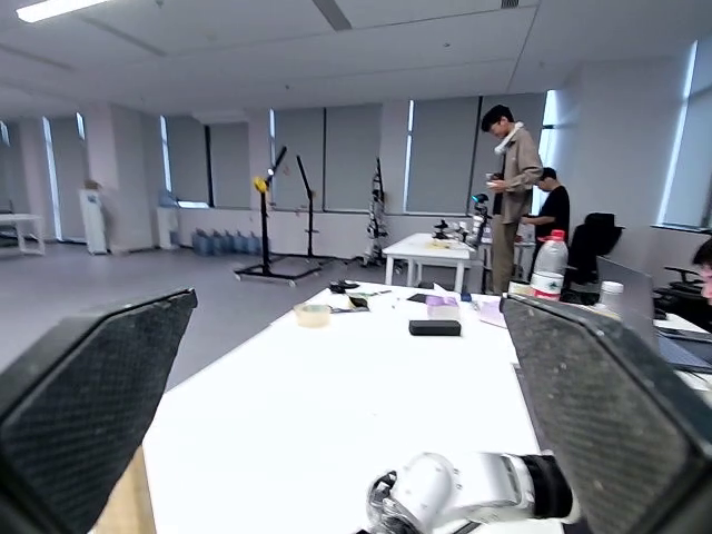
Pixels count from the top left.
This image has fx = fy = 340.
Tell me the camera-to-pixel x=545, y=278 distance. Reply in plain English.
Looks like 1035 mm.
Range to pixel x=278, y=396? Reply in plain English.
Approximately 661 mm.
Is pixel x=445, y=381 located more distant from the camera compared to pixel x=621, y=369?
Yes
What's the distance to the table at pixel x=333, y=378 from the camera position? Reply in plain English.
Roughly 736 mm.
